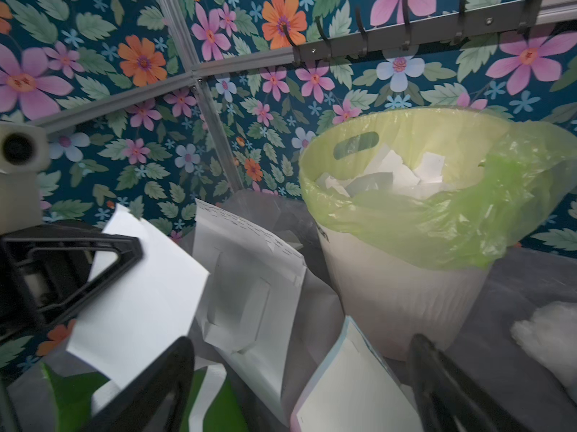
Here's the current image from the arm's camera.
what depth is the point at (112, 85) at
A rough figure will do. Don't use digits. Sixty-one centimetres
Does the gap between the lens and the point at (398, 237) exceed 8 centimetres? Yes
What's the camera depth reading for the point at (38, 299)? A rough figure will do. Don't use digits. Seventeen centimetres
